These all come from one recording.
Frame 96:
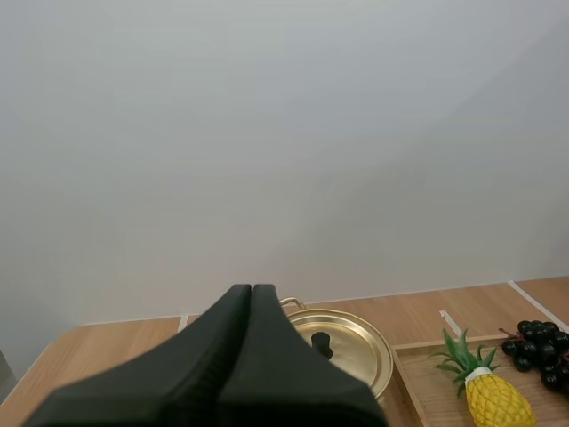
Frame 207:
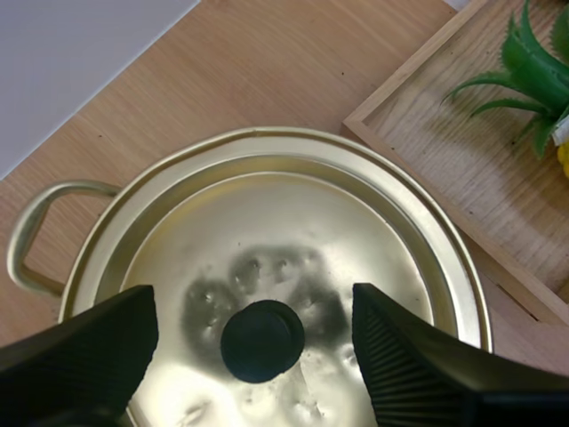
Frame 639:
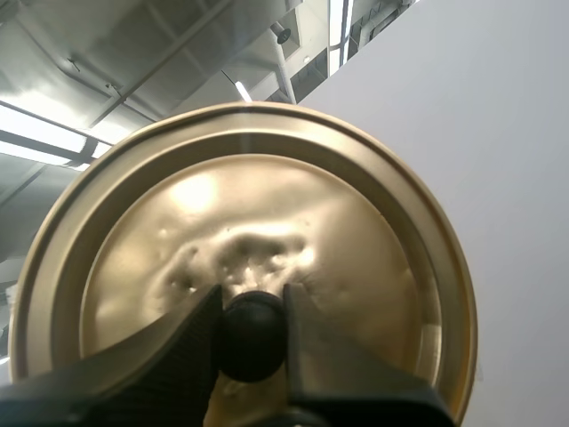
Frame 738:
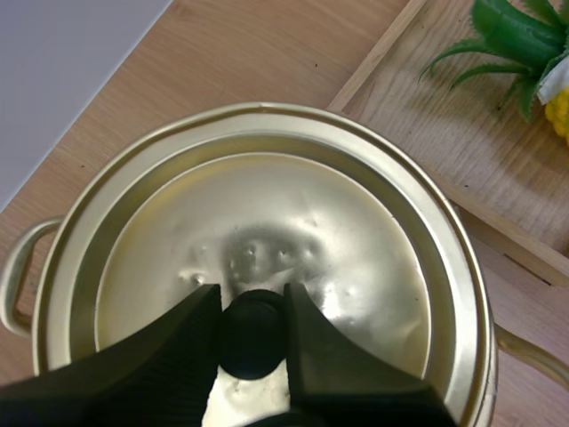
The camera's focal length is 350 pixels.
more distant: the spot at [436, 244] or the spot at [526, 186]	The spot at [526, 186].
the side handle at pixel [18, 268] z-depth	13 centimeters.
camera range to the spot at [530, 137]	20 centimeters.
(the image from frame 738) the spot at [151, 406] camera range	7 centimeters.
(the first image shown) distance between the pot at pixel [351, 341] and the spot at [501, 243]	37 centimeters.
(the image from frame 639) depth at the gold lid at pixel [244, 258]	14 centimeters.
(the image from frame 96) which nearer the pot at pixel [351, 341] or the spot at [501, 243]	The pot at pixel [351, 341].
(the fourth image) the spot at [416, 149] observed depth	20 centimeters.
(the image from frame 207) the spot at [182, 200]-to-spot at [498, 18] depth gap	7 centimeters.
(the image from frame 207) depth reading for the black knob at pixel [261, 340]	11 centimeters.
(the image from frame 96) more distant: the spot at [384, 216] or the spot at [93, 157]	The spot at [384, 216].
